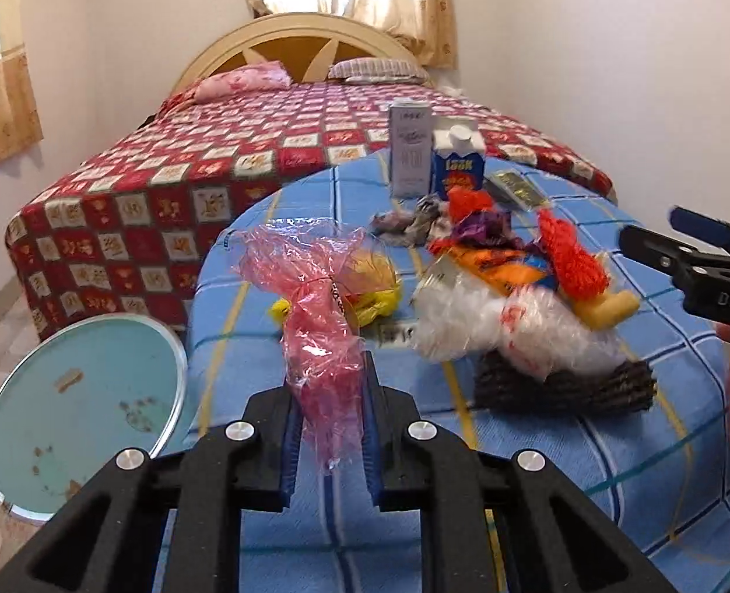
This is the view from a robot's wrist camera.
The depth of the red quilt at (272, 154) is 0.684 metres.
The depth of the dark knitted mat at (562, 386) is 0.183 metres.
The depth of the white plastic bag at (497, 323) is 0.192 metres.
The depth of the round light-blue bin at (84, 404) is 0.296 metres.
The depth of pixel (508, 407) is 0.202 metres.
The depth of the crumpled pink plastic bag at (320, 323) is 0.116 metres.
